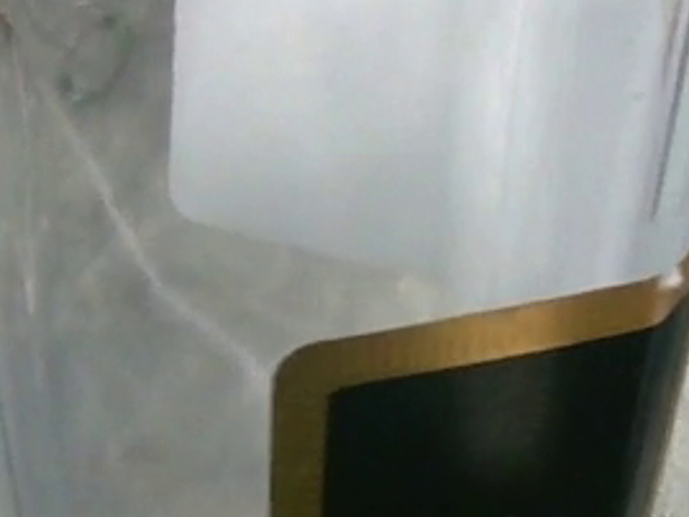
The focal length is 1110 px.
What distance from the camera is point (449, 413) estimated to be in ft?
0.286

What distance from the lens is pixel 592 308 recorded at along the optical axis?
87mm

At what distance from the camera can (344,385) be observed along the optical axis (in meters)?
0.085

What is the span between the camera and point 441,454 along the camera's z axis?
0.291ft

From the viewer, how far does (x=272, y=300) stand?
3.29 inches

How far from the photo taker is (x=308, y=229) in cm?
8.3

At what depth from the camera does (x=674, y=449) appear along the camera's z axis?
1.105 feet

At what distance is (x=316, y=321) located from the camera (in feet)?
0.275

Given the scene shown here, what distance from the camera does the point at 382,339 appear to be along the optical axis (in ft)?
0.277
